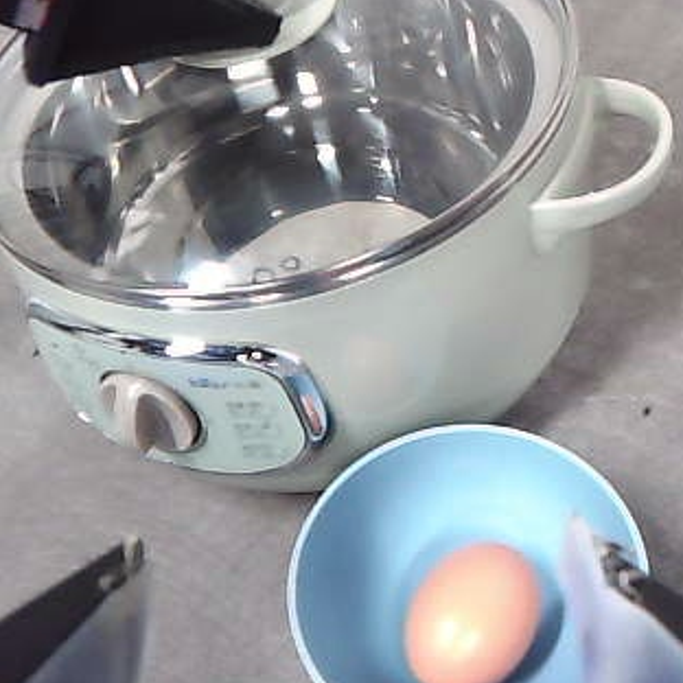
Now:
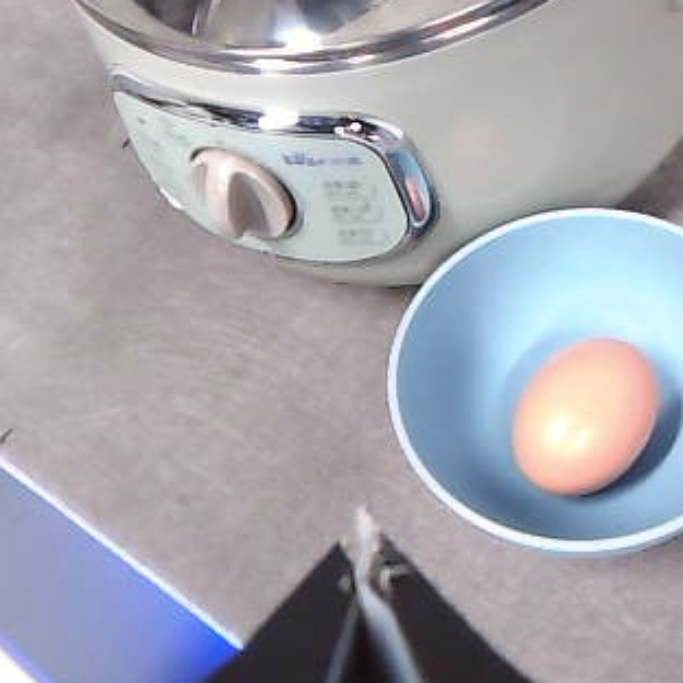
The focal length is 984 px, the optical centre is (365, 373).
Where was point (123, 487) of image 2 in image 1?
out of view
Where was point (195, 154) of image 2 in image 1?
[105, 376]
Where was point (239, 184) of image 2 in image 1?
[147, 405]
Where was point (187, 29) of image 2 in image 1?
[98, 259]
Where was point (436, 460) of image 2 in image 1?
[332, 667]
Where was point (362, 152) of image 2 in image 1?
[262, 377]
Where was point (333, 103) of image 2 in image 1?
[236, 335]
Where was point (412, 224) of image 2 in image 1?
[310, 438]
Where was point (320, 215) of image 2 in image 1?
[224, 431]
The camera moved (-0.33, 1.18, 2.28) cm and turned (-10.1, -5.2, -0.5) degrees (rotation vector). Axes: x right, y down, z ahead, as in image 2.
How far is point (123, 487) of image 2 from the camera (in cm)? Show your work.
In image 1: out of view, so can't triangulate
Depth by eye ≈ 39.1 cm
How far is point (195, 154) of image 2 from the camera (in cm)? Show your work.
In image 1: (105, 376)
Lens distortion: small
Corrected for the turn = (105, 376) rotated by (10.1, 5.2, 0.5) degrees = (196, 200)
Shift in y = 200 − 154 = 46 px
Pixels from centre = 200 − 373 = -173 px
Depth = (focal length × move down − pixels from centre × move ahead) / shift = (984 × 1.18 − (-173) × 2.28) / 46 = (1161.12 − (-394.44)) / 46 = 1555.56 / 46 = 33.8 cm
